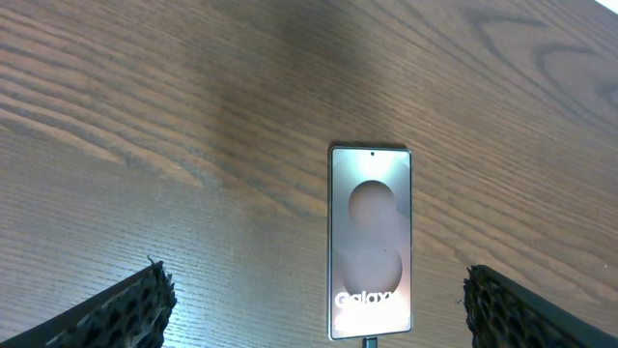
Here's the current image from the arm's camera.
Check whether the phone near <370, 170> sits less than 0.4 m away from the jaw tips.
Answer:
Yes.
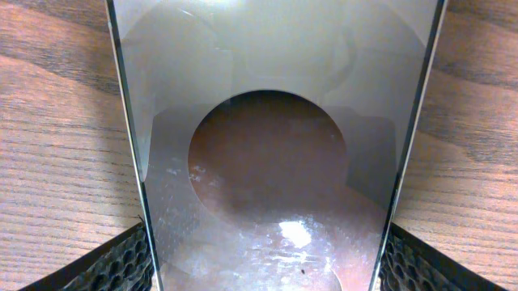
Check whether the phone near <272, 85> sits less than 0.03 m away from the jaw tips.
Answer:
No.
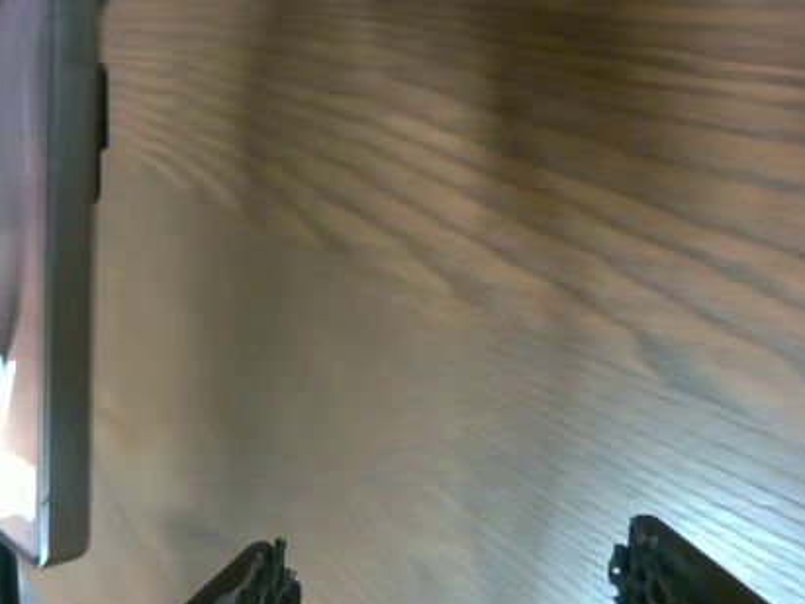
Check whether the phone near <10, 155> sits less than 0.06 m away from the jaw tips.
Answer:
No.
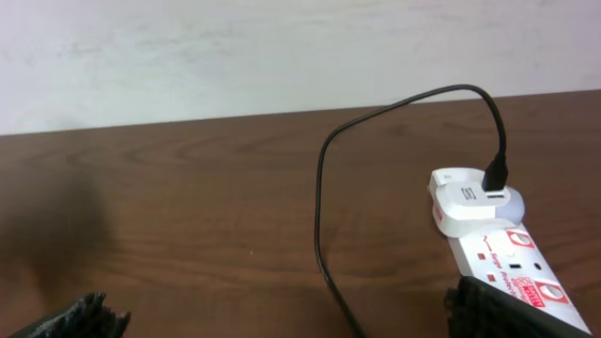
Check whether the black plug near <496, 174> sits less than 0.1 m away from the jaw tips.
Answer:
No.
